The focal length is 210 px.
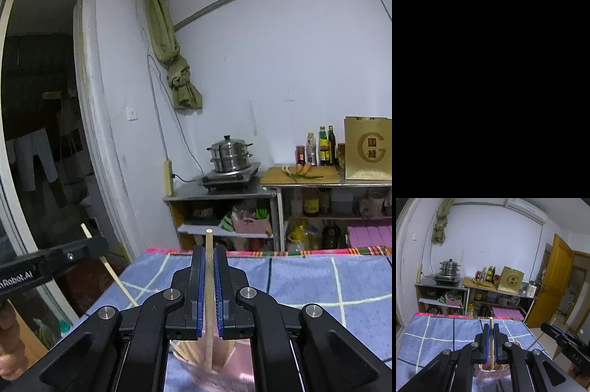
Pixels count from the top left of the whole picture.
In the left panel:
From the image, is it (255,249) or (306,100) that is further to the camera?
(255,249)

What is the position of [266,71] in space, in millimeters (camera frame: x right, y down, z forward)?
(487, -889, 1243)

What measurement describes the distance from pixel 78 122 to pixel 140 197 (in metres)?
2.034

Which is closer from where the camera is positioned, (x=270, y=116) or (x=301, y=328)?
(x=301, y=328)

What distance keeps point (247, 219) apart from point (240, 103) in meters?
0.852

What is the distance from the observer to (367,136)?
0.715m

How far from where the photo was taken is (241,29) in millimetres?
1188

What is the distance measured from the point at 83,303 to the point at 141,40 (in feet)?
6.844

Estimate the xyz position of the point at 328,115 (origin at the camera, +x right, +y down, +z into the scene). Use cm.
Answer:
(88.0, -54.4, 113.6)

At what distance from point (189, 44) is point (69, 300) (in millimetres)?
2403

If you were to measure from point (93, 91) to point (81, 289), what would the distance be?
163.0cm

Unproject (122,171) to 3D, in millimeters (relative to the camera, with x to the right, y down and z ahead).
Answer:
(-420, -139, 1152)

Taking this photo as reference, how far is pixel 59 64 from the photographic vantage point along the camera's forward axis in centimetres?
212.0

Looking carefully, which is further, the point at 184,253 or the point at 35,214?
the point at 35,214

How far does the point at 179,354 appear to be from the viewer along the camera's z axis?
22.0 cm

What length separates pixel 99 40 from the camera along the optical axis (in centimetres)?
91.0

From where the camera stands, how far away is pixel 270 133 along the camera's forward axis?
1.395 metres

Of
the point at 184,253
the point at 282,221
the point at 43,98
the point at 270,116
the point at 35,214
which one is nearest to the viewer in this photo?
the point at 184,253

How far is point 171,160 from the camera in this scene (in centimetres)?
148.0

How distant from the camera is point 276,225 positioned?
3.720 feet

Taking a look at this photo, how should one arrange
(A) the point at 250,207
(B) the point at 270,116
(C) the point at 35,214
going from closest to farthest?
(A) the point at 250,207 → (B) the point at 270,116 → (C) the point at 35,214

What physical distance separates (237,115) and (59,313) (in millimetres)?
1746

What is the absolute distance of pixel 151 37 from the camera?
122.6 centimetres
